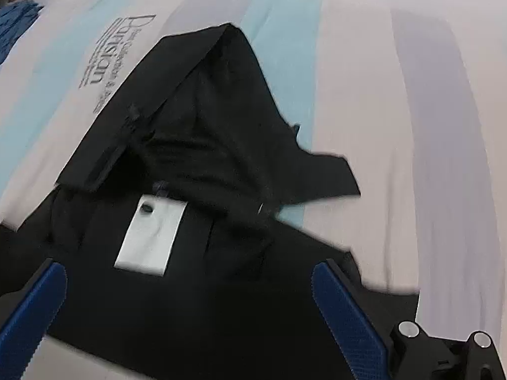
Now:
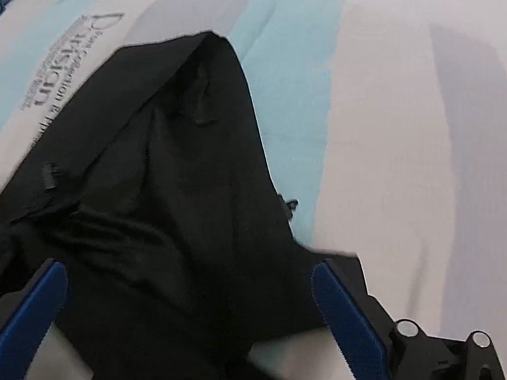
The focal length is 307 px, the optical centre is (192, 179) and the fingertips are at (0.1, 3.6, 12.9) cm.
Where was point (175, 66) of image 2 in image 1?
[208, 47]
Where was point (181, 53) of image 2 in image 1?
[211, 39]
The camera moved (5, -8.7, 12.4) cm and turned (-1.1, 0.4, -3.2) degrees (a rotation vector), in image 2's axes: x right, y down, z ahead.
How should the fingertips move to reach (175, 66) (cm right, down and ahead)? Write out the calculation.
Same point in image 1: (208, 47)
Lens distortion: too large to triangulate
Depth by eye: about 29.9 cm
Right of the camera: about -1.7 cm
Down from the camera: about -11.7 cm
From the fingertips = (right, down, depth) - fingertips = (-1.7, -11.7, 29.9) - (0.1, 3.6, 12.9) = (-1.8, -15.3, 17.0) cm
Would closing now pinch that exact spot? no
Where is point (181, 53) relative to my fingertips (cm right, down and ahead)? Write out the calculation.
Same point in image 1: (211, 39)
Lens distortion: too large to triangulate
Depth by eye: about 30.6 cm
Right of the camera: about -1.1 cm
Down from the camera: about -13.4 cm
From the fingertips = (right, down, depth) - fingertips = (-1.1, -13.4, 30.6) - (0.1, 3.6, 12.9) = (-1.2, -17.0, 17.7) cm
Would closing now pinch that exact spot? no
